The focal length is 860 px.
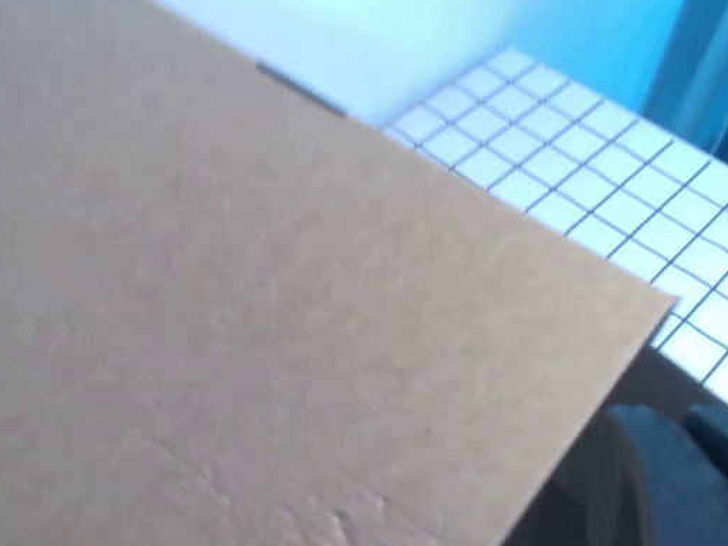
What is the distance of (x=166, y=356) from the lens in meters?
0.272

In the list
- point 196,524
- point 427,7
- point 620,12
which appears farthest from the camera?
point 620,12

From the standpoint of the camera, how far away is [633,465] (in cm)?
10.1

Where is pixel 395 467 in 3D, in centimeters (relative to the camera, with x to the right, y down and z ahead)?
(0.9, 5.7, 25.2)

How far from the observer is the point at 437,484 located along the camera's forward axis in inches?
9.81

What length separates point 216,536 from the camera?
9.23 inches

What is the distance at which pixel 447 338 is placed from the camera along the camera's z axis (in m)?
0.284

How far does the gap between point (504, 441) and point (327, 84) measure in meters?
0.510

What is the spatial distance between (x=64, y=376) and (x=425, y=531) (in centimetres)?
11.9

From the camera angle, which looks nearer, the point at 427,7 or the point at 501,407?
the point at 501,407

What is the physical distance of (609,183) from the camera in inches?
31.02

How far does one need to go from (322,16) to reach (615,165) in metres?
0.312

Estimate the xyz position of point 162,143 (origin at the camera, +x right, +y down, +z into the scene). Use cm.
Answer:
(-8.0, -5.1, 34.1)

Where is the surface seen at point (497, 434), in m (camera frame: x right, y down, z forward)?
(0.040, 0.049, 0.261)

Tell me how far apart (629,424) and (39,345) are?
212 mm

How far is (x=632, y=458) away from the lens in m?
0.102

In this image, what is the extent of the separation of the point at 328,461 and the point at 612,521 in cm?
14.9

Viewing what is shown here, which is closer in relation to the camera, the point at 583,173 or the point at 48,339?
the point at 48,339

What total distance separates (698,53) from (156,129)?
1.055 metres

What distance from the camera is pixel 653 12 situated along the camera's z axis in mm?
1120

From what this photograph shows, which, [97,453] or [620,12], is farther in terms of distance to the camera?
[620,12]

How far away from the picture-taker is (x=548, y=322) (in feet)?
0.955

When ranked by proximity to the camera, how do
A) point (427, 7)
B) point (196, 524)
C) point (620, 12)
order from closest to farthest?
point (196, 524), point (427, 7), point (620, 12)
